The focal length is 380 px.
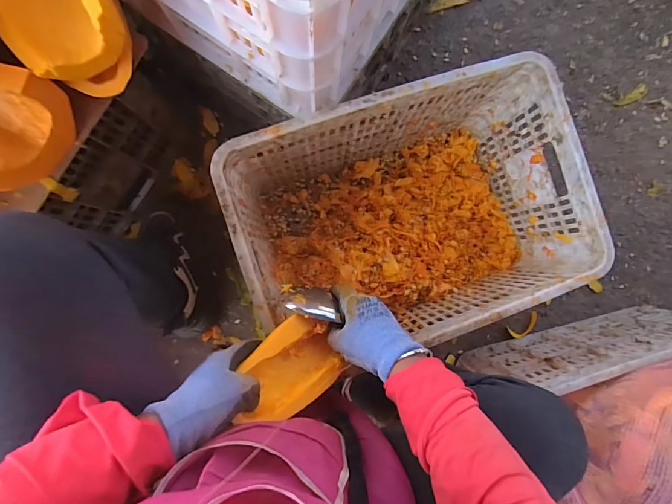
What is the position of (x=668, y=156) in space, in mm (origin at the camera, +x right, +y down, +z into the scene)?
(786, -225, 832)

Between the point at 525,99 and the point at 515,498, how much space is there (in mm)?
575

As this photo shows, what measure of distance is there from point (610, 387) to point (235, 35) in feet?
2.34

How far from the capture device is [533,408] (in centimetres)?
44.8

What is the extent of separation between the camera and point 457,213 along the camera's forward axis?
782 mm

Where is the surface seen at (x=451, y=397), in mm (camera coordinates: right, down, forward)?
(119, 148, 381)

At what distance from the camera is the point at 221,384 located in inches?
15.43

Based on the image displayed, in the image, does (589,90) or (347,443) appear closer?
(347,443)

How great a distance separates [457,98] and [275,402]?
1.739 feet

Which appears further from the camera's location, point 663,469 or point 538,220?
point 538,220

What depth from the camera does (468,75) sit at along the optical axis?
21.13 inches

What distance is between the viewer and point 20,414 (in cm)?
35.2

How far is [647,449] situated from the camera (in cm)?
45.8

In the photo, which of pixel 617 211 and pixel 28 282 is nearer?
pixel 28 282

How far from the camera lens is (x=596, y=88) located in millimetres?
826

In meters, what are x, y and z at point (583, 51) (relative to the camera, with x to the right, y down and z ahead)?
(0.576, -0.465, 0.837)

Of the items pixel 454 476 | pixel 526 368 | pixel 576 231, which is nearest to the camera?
pixel 454 476

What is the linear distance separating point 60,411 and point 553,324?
0.89 m

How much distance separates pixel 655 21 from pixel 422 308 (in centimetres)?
89.1

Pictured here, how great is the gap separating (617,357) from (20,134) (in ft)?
2.98

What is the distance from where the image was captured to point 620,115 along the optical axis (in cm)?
83.8

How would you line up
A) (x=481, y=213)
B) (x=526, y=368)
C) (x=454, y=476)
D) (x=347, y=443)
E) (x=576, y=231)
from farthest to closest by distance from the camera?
(x=481, y=213) > (x=526, y=368) > (x=576, y=231) > (x=347, y=443) > (x=454, y=476)

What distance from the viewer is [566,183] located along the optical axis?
0.57 m
